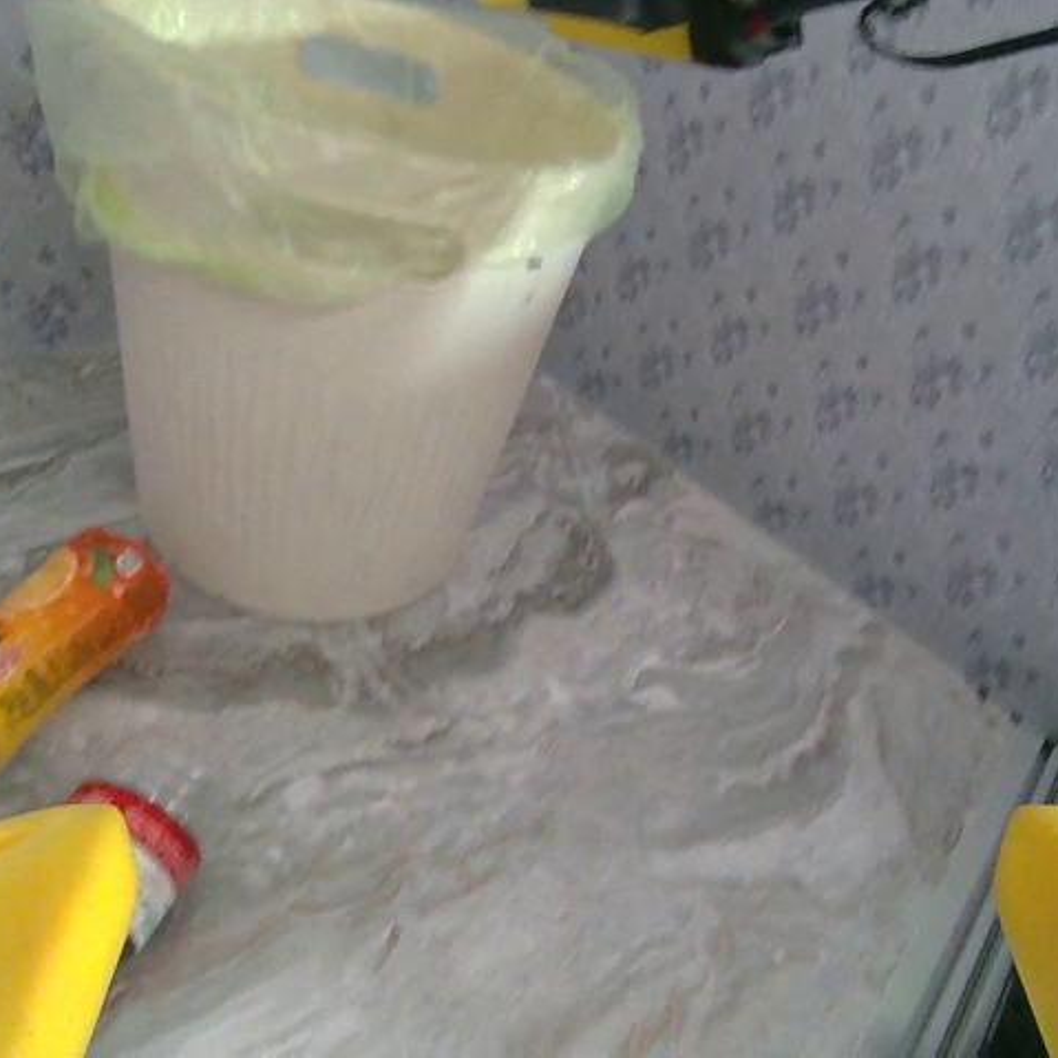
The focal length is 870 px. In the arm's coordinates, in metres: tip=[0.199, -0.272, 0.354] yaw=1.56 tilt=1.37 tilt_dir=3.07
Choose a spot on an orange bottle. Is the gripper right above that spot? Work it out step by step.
Orange bottle: at (23, 661)
Going straight down, the gripper lands: below the picture
Gap right in the picture: about -0.182 m
Gap up in the picture: about 0.224 m
Picture right, in the arm's axes = (cos(yaw), sin(yaw)) = (cos(1.56), sin(1.56)) = (0.011, 1.000)
Picture up, in the arm's axes = (-sin(yaw), cos(yaw)) = (-1.000, 0.011)
Move = gap right * picture right + gap up * picture up = -0.182 * (0.011, 1.000) + 0.224 * (-1.000, 0.011) = (-0.226, -0.180) m
New position = tip + move = (0.199, -0.272) + (-0.226, -0.180) = (-0.027, -0.452) m
Distance to move = sqrt((-0.226)^2 + (-0.180)^2) = 0.289 m
Lined up (within 0.02 m)? 0.289 >= 0.02, so no
